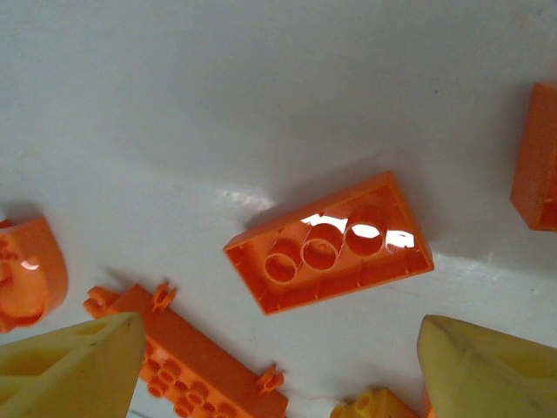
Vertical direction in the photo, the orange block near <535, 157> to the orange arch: down.
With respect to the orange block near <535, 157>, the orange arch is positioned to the left in the frame.
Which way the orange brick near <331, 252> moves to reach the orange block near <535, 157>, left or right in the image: right.
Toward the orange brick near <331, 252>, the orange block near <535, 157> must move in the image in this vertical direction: down.
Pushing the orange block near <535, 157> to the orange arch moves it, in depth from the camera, farther
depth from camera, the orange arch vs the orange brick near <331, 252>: farther
